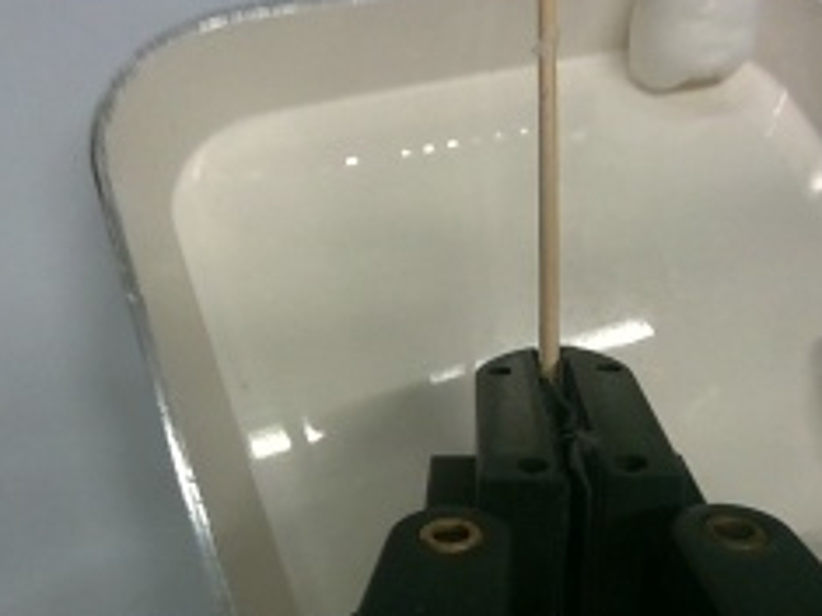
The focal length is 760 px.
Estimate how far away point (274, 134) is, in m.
0.142
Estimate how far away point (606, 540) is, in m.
0.075
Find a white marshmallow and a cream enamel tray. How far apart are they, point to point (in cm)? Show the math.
White marshmallow: at (694, 12), depth ≈ 15.6 cm
Cream enamel tray: at (320, 127), depth ≈ 14.5 cm
Offset in the image plane ≈ 8.0 cm
Depth offset = 15.6 - 14.5 = 1.1 cm
Total distance = √(offset in the image plane² + depth offset²) = √(8.0² + 1.1²) = 8.1 cm
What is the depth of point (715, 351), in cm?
13.9
